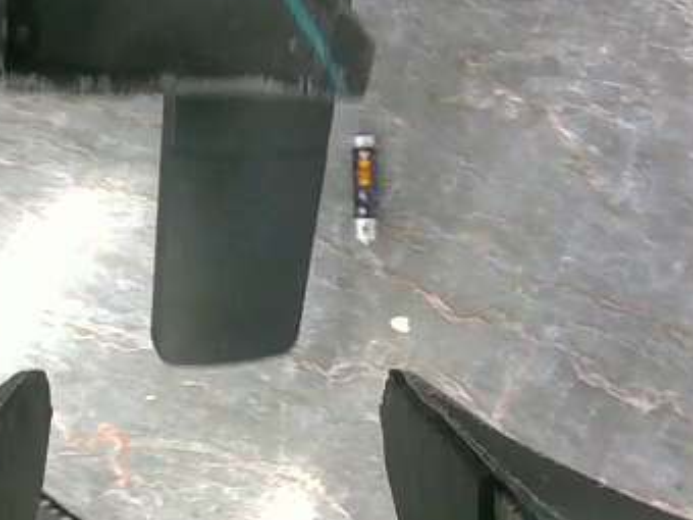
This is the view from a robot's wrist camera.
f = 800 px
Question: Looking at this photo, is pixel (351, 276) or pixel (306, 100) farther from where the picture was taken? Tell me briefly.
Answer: pixel (351, 276)

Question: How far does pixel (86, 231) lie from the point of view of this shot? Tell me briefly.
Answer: It's about 33.0 cm away.

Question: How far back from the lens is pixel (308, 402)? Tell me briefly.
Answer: It's roughly 33.6 cm from the lens.

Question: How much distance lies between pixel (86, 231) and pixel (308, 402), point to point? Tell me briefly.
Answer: About 11.9 cm apart.

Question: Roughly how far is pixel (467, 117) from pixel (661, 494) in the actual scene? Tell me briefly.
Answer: About 17.4 cm.

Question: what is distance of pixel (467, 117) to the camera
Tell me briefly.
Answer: The depth is 33.7 cm.

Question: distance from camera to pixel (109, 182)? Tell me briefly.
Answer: About 33.0 cm from the camera.

